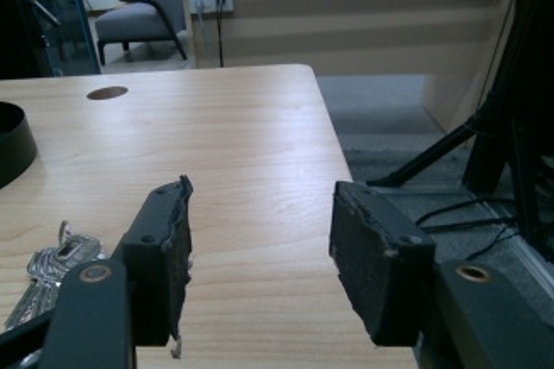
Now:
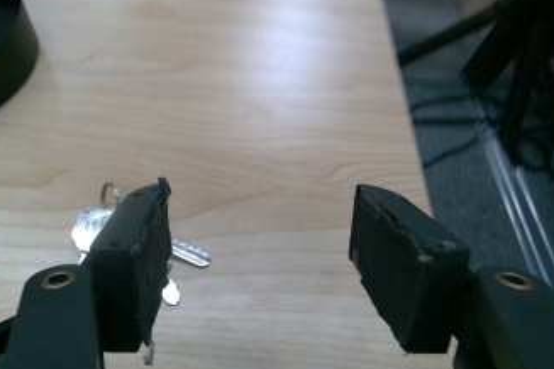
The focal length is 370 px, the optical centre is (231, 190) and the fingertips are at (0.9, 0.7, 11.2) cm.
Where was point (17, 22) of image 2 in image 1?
[19, 128]
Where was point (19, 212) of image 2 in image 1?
out of view
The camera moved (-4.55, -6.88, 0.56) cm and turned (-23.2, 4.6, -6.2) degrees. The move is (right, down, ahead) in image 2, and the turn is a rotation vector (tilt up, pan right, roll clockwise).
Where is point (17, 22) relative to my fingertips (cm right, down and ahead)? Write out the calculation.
Match in image 1: (19, 128)
Lens distortion: small
With the camera's turn undone = (19, 128) rotated by (23.2, -4.6, 6.2) degrees = (-50, -90)
Disparity in y = -90 - 22 = -112 px
Pixels from centre = -90 - 190 = -280 px
Depth = (focal length * move down - pixels from centre * move ahead) / disparity = (370 * (-6.88) - (-280) * 0.56) / (-112) = (-2545.6 - (-156.8)) / (-112) = -2388.8 / (-112) = 21.3 cm
Right of the camera: about -12.5 cm
Down from the camera: about -9.8 cm
From the fingertips = (right, down, depth) - fingertips = (-12.5, -9.8, 21.3) - (0.9, 0.7, 11.2) = (-13.4, -10.5, 10.1) cm
Would the fingertips close on that exact spot? no
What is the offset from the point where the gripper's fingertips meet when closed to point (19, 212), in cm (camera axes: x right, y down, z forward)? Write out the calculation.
Match in image 1: out of view, so can't triangulate
Depth: about 18.2 cm
Right of the camera = (x - centre x) * depth / focal length = (19 - 231) * 18.2 / 370 = -10.4 cm
Down from the camera = (y - centre y) * depth / focal length = (212 - 190) * 18.2 / 370 = 1.1 cm
From the fingertips = (right, down, depth) - fingertips = (-10.4, 1.1, 18.2) - (0.9, 0.7, 11.2) = (-11.3, 0.4, 7.0) cm
Would the fingertips close on that exact spot? no
